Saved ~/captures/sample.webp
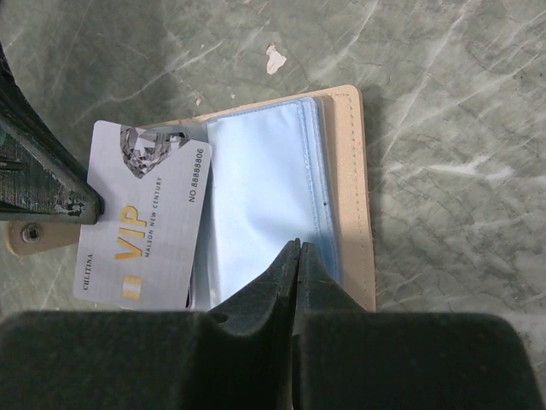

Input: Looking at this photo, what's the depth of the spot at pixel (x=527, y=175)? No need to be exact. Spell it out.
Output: one hundred twelve millimetres
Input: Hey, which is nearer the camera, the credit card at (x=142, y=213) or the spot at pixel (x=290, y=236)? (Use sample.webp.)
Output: the spot at pixel (x=290, y=236)
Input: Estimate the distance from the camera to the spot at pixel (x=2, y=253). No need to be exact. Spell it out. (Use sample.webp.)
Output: three hundred nineteen millimetres
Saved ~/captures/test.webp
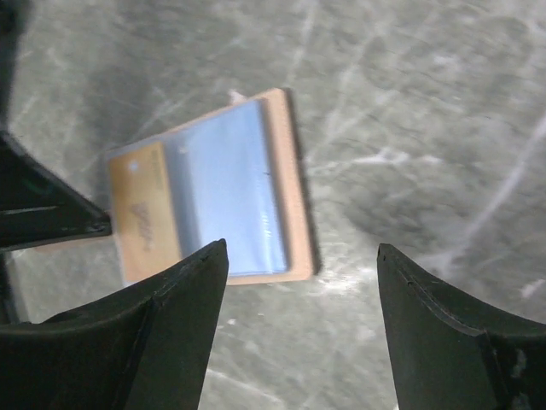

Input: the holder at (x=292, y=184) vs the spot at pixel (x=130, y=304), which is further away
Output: the holder at (x=292, y=184)
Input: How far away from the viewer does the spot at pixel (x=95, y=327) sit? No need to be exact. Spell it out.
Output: sixty-seven millimetres
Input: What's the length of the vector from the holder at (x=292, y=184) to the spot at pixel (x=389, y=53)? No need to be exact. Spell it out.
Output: eighty-two millimetres
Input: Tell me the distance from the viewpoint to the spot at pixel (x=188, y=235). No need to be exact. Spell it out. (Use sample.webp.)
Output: one hundred eighty-one millimetres
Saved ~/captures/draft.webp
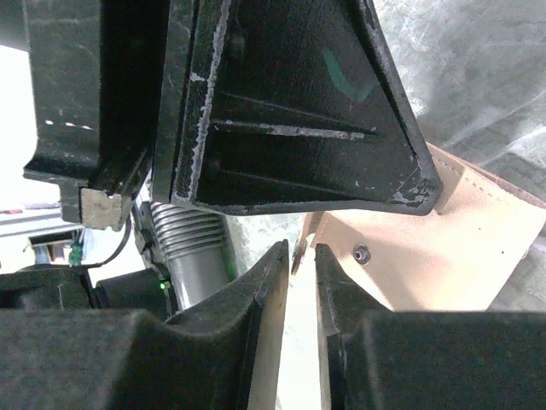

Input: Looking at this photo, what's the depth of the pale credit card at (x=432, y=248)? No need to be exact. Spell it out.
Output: one hundred twenty-four millimetres
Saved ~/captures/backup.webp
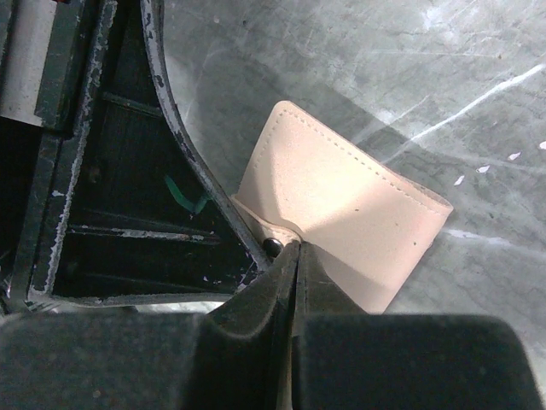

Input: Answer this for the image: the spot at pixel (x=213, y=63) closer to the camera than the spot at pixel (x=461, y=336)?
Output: no
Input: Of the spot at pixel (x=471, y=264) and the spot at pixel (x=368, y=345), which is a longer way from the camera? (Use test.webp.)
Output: the spot at pixel (x=368, y=345)
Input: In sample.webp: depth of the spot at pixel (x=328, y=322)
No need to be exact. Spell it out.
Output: thirty-three millimetres
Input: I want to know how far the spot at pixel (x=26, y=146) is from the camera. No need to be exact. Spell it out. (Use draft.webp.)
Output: five hundred forty-one millimetres
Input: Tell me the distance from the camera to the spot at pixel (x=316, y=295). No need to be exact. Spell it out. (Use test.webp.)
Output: two hundred one millimetres
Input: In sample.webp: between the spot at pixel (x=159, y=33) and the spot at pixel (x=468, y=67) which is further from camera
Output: the spot at pixel (x=159, y=33)
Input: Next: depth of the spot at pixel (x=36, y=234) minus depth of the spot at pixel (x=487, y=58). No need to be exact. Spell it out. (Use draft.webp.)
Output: five hundred forty-two millimetres
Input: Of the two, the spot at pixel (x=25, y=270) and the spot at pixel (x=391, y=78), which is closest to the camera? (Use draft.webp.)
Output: the spot at pixel (x=391, y=78)
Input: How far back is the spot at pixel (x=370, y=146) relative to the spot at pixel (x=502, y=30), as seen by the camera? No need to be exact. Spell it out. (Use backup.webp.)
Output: thirty-five millimetres
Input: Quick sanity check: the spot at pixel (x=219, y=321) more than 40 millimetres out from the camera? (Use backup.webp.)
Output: yes
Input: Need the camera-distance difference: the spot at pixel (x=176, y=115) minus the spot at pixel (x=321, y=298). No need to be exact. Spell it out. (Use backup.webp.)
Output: twenty-nine millimetres
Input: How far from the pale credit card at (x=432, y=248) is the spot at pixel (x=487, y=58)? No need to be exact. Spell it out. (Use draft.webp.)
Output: sixty-eight millimetres
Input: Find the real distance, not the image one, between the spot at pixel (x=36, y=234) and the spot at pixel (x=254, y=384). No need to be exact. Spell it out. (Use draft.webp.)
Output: seven hundred six millimetres
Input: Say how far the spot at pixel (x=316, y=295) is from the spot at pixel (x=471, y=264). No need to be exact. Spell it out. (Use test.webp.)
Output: eighty-two millimetres
